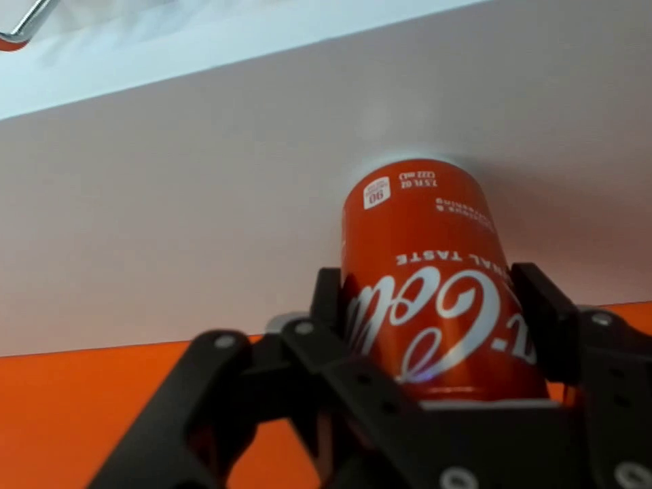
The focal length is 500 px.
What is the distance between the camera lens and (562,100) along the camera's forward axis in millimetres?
159

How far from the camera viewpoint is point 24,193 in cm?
21.3

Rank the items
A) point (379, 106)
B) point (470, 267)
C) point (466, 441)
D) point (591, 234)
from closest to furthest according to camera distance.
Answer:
point (466, 441) → point (470, 267) → point (379, 106) → point (591, 234)

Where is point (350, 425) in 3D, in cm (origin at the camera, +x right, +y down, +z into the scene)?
(0.4, 3.2, 8.8)

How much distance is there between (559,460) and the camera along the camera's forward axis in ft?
0.269

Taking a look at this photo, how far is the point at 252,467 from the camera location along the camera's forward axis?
11.29 inches

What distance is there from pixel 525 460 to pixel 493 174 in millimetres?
128

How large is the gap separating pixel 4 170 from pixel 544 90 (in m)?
0.203

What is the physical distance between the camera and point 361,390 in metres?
0.092

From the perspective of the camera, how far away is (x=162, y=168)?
0.641ft

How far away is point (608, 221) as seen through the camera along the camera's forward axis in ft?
0.695

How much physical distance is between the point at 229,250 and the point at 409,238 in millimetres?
119

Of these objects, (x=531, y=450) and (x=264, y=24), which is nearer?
(x=531, y=450)

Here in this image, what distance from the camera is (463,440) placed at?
8.2 centimetres

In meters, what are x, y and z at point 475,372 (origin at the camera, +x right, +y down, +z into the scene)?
(0.035, 0.030, 0.117)

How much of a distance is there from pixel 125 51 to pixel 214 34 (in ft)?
0.116

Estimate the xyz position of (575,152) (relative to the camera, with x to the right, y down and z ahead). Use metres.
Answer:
(0.090, -0.033, 0.179)

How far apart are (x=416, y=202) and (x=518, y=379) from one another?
0.210 feet

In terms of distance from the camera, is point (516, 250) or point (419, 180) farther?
point (516, 250)

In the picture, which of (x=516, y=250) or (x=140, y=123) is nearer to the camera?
(x=140, y=123)

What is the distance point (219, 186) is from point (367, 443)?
0.142 m

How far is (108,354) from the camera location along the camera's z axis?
1.177 feet

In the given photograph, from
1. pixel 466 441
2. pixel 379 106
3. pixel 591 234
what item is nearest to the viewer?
pixel 466 441
